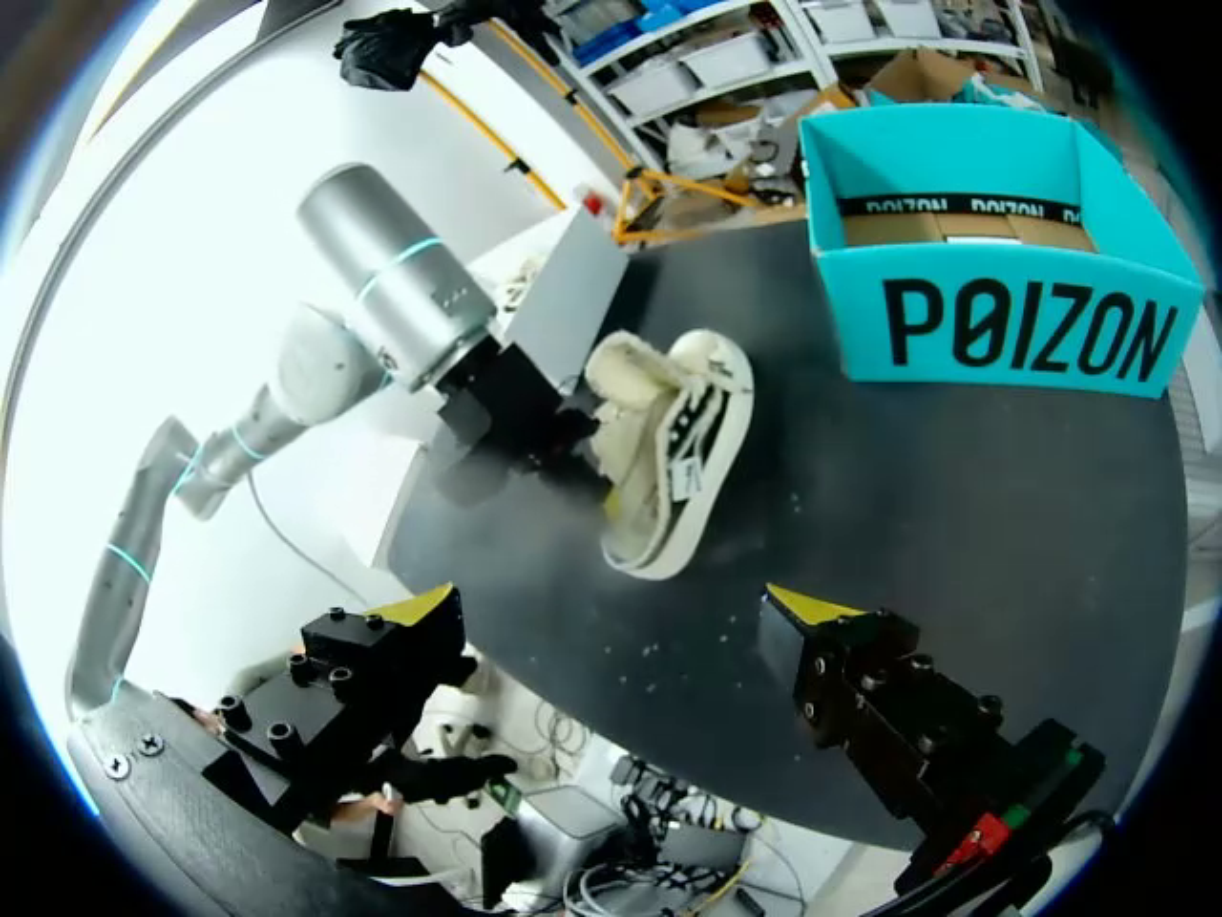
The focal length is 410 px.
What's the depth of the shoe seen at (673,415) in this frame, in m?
The depth of the shoe seen at (673,415) is 0.333 meters.

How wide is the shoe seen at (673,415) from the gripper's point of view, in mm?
The shoe seen at (673,415) measures 135 millimeters across.

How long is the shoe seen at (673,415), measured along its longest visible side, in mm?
In the real world, the longest dimension of the shoe seen at (673,415) is about 189 millimeters.

